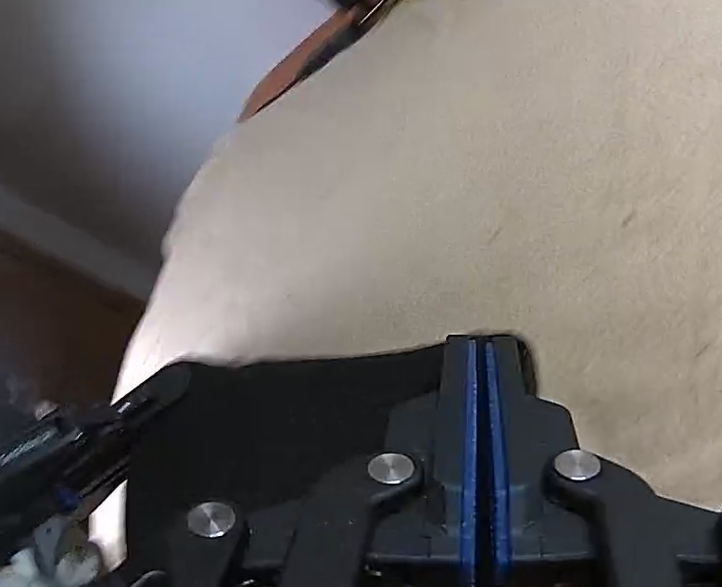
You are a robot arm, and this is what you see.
Operator: Between the spot at x=703, y=280 and the spot at x=468, y=396, how far is it?
A: 0.23 m B: 0.03 m C: 0.05 m D: 0.11 m
Robot: C: 0.05 m
Operator: Based on this photo, what's the distance between the spot at x=498, y=328 and the spot at x=330, y=142?
A: 0.34 m B: 0.18 m C: 0.10 m
Robot: B: 0.18 m
Operator: Is the spot at x=113, y=212 further away from the camera than the spot at x=468, y=396?
A: No B: Yes
Robot: B: Yes
Operator: How much further from the lens than the spot at x=464, y=476 is the spot at x=330, y=142?
A: 0.21 m B: 0.15 m
Robot: A: 0.21 m
Operator: What's the z-distance of the spot at x=703, y=280 from the camera?
A: 0.21 m B: 0.05 m C: 0.43 m D: 0.10 m
Robot: D: 0.10 m
